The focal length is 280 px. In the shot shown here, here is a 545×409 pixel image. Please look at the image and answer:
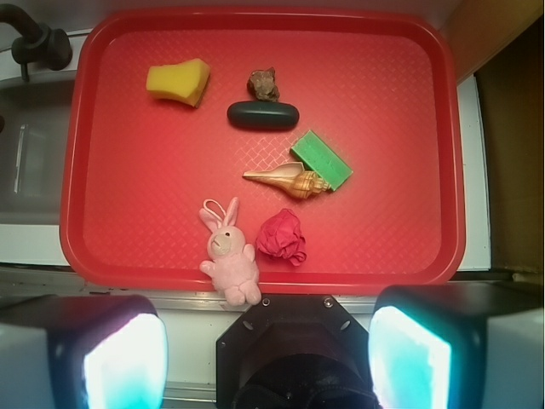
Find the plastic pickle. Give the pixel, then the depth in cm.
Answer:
(263, 116), 28.3 cm

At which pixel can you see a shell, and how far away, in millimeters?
(289,181), 272 millimeters

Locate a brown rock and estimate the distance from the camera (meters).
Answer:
(265, 83), 0.276 meters

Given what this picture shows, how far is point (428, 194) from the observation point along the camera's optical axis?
29.2 centimetres

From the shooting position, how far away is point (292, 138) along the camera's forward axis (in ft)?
0.979

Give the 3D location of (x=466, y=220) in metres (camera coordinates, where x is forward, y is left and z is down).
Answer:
(0.290, -0.223, 0.013)

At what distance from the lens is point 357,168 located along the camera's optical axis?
295 millimetres

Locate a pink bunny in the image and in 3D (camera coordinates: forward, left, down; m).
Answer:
(228, 252), at (0.260, 0.028, 0.041)

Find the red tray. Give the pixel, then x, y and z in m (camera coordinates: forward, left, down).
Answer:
[255, 17], at (0.300, 0.003, -0.211)

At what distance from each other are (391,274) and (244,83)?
25.5 centimetres

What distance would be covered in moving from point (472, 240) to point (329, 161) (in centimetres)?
17.9

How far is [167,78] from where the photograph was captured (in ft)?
0.912

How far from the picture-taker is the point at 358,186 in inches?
11.56

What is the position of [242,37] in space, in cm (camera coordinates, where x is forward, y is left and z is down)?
(31.0, 1.9, -19.3)

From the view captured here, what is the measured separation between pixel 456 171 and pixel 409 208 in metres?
0.063

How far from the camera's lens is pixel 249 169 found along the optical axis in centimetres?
29.6

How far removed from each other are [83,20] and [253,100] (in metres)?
0.226

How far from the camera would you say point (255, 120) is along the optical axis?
0.937 feet

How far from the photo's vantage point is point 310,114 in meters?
0.301

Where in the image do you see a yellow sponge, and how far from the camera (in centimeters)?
[177, 81], 27.8 centimeters
